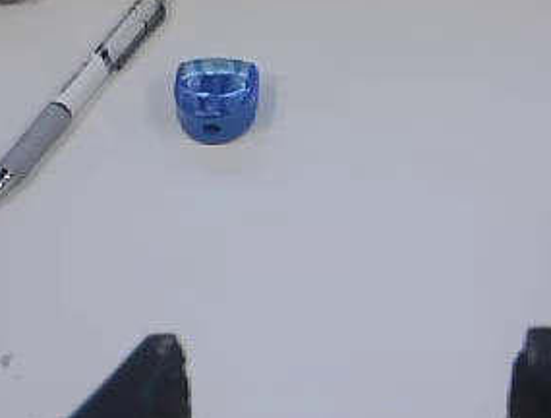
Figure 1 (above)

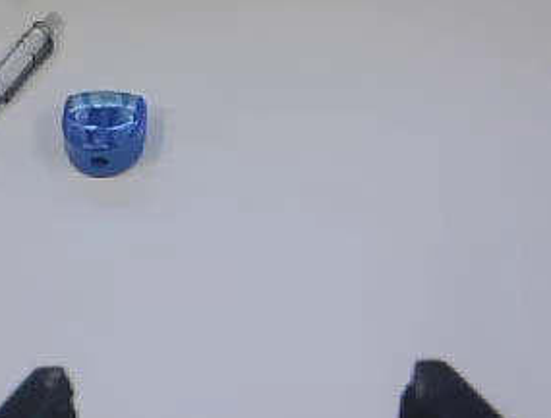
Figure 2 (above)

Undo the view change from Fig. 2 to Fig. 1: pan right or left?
right
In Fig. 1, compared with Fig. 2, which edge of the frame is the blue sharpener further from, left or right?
left
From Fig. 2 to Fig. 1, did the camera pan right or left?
left
